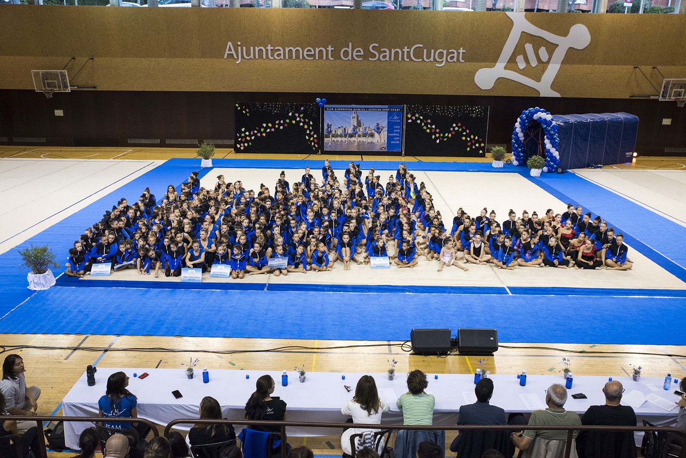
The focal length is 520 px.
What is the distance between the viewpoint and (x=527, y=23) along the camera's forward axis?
2381 centimetres

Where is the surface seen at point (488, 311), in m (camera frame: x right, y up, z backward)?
(2.67, -1.52, -9.60)

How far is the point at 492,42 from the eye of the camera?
24.0 meters

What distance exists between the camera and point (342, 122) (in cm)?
2484

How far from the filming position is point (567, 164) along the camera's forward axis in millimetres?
21891

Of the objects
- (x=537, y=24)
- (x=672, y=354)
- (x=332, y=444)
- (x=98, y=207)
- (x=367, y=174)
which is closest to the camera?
(x=332, y=444)

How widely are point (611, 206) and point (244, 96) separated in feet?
55.0

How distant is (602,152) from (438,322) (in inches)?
683

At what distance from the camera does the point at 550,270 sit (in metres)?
11.7

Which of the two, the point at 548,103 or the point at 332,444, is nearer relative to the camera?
the point at 332,444

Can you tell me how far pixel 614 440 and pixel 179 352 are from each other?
594cm

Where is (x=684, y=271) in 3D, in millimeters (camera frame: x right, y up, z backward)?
(7588, -948, -11633)

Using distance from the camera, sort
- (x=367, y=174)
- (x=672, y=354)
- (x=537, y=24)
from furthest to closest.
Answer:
1. (x=537, y=24)
2. (x=367, y=174)
3. (x=672, y=354)

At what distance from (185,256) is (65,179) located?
10.9m

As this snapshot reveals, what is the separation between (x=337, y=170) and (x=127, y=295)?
485 inches

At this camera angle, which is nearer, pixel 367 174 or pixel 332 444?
pixel 332 444

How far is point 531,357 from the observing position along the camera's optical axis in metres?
8.09

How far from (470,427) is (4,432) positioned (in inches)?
173

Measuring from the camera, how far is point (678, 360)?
318 inches

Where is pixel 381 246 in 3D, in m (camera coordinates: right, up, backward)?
(0.87, -0.40, -11.73)

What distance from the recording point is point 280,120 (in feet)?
81.3

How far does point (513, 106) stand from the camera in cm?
2544

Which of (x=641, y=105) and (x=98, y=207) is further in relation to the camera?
(x=641, y=105)
